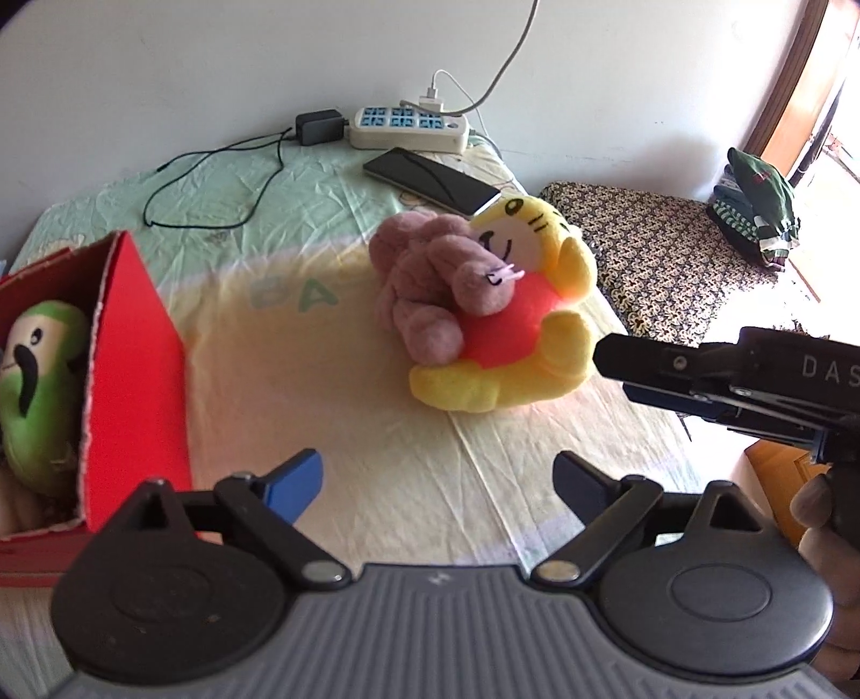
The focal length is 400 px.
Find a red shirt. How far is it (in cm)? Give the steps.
Pixel: (511, 334)
Endpoints: (459, 354), (558, 294)
Span in the image = √((558 - 459)² + (354 - 294)²) = 116 px
Real span ≈ 7.8 cm
Distance = focal length × real span / span in the image = 400 × 7.8 / 116 = 26.9 cm
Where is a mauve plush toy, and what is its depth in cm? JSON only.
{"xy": [430, 280], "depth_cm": 26.5}
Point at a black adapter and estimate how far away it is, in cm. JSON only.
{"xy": [317, 127], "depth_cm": 46.7}
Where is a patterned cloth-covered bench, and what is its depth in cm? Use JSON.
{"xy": [661, 253], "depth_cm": 65.3}
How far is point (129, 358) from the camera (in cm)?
17.4
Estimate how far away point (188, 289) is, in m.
0.319
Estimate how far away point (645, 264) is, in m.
0.623
